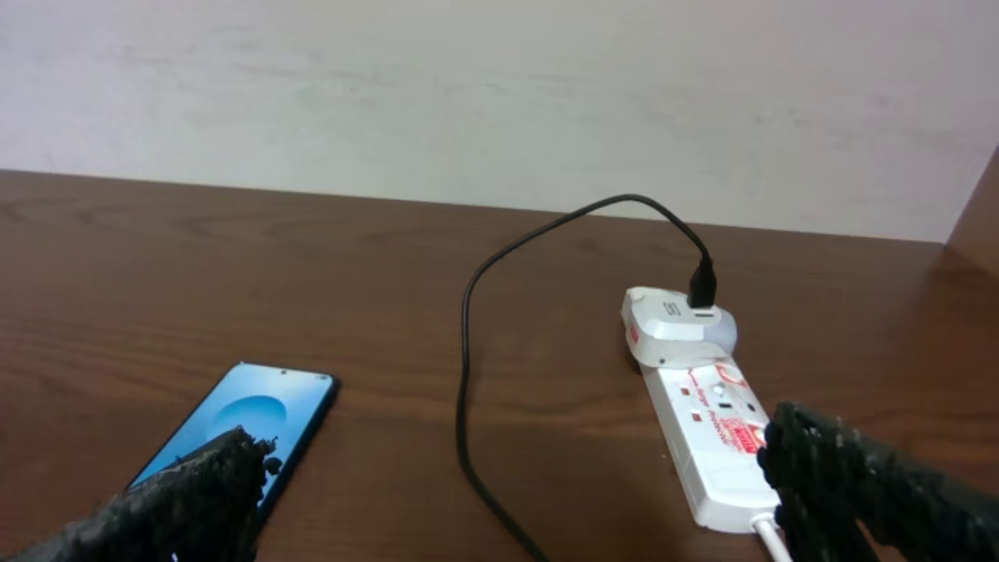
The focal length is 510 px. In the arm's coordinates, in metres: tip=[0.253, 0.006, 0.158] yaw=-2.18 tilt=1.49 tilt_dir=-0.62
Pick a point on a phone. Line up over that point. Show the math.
Phone: pixel (266, 398)
Where the gripper would land: below the image
Offset right in the image ~ -0.131 m
Offset up in the image ~ 0.172 m
Image right, in the arm's axes = (cos(yaw), sin(yaw)) = (cos(-2.18), sin(-2.18)) = (-0.572, -0.820)
Image up, in the arm's axes = (-sin(yaw), cos(yaw)) = (0.820, -0.572)
Move = offset right * image right + offset up * image up = -0.131 * (-0.572, -0.820) + 0.172 * (0.820, -0.572) = (0.216, 0.009) m
Goal = tip + move = (0.253, 0.006) + (0.216, 0.009) = (0.469, 0.015) m
Length of the move = sqrt(0.216**2 + 0.009**2) = 0.216 m
Lined up before the move (within 0.02 m)? 0.216 >= 0.02, so no
